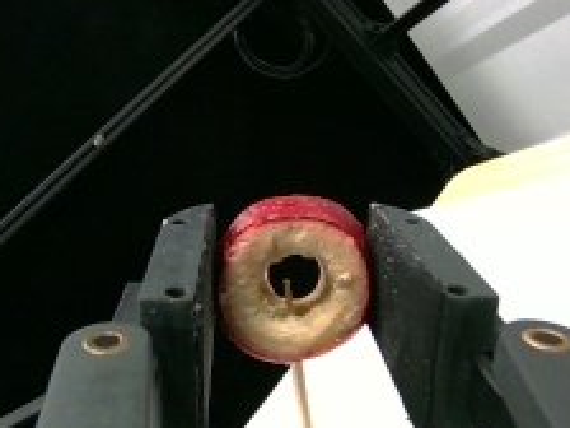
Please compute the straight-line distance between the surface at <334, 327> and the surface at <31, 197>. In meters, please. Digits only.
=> 1.2
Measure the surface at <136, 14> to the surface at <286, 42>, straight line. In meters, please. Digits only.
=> 0.4
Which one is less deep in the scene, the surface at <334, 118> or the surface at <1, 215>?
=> surface at <1, 215>
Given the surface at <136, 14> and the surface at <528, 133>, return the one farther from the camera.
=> surface at <528, 133>
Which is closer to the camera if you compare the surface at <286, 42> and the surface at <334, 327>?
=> surface at <334, 327>
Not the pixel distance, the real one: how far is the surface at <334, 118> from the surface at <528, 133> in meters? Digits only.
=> 0.7
